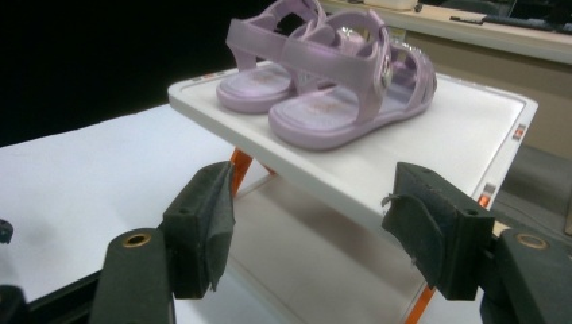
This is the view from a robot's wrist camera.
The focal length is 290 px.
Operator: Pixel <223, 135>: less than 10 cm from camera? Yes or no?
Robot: no
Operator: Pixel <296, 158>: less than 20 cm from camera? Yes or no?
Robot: yes
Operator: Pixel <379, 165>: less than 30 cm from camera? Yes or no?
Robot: yes
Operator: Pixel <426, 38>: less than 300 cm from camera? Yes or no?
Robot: yes
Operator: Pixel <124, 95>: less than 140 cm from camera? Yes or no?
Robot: yes
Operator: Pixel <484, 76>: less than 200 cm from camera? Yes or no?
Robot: yes
